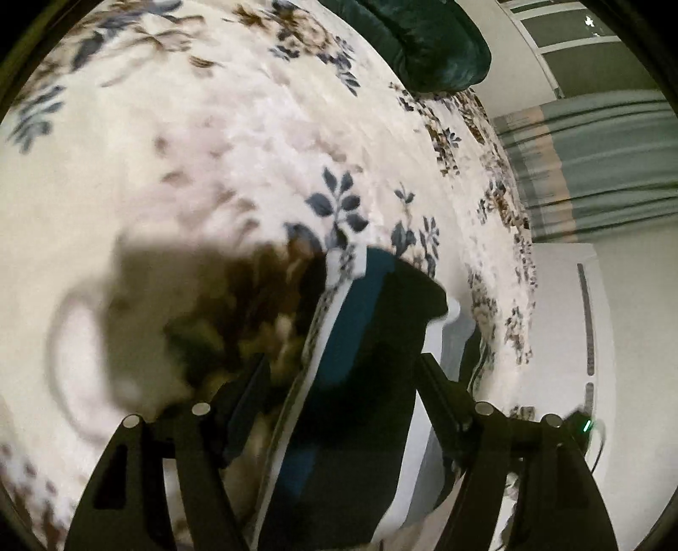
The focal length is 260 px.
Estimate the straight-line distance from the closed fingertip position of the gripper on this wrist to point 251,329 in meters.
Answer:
0.057

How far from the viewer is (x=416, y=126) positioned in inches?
13.33

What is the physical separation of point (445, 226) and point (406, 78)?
278 mm

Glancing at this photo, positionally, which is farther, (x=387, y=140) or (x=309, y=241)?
(x=387, y=140)

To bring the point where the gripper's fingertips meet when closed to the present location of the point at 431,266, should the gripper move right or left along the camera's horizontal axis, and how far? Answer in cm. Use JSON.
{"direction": "right", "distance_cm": 11.2}

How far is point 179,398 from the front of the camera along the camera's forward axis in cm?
11.0

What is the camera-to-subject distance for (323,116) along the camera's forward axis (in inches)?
8.10

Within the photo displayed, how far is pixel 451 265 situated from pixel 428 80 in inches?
12.91

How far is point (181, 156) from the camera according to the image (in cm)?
12.0

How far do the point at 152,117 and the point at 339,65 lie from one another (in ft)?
0.786

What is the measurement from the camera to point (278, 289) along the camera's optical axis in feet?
0.537

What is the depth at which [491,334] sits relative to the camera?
468 mm

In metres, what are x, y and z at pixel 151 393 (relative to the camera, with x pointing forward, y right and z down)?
(0.099, -0.099, 0.055)

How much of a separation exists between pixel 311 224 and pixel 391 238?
0.320ft

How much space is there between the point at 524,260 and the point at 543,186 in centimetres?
72.0

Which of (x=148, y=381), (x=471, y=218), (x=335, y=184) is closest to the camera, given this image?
(x=148, y=381)

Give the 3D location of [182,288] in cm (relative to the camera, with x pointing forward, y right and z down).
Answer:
(12.1, -8.6, 0.1)

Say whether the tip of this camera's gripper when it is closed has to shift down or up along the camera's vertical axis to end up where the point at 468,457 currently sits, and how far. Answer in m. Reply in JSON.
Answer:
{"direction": "down", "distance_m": 0.019}

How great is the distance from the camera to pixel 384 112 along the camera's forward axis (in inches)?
11.02

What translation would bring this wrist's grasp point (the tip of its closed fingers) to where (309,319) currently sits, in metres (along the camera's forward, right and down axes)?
(0.048, -0.022, -0.012)

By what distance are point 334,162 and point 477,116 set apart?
836 millimetres

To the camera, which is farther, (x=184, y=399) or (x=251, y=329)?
(x=251, y=329)

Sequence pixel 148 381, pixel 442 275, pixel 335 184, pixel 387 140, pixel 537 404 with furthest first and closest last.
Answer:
pixel 537 404 → pixel 442 275 → pixel 387 140 → pixel 335 184 → pixel 148 381

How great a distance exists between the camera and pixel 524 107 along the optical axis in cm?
84.9

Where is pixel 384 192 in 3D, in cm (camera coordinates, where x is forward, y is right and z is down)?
(25.5, 4.5, -9.8)

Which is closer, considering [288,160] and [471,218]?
[288,160]

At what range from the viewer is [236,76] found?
14.4 centimetres
